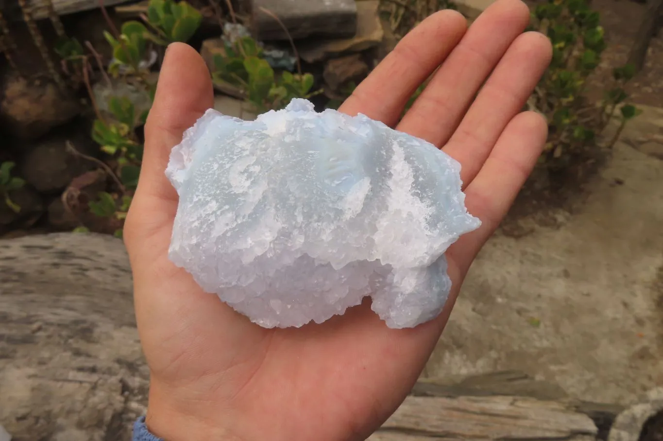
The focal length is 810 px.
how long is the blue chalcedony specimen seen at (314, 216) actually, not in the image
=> 3.8 inches
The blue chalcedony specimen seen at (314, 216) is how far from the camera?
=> 9.8 inches
